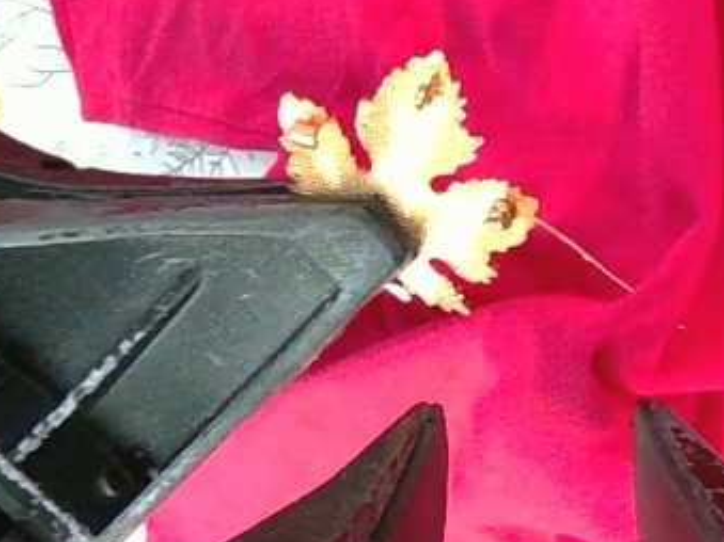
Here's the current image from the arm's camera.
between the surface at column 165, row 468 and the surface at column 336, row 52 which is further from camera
the surface at column 336, row 52
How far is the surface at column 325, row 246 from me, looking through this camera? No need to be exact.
about 16cm
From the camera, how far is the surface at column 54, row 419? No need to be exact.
about 18cm
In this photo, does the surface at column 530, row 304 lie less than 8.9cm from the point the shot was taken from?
no
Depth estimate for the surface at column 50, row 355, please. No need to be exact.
about 18cm
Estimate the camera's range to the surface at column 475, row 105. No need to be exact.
about 21cm
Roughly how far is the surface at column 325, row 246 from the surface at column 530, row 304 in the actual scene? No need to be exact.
about 5cm
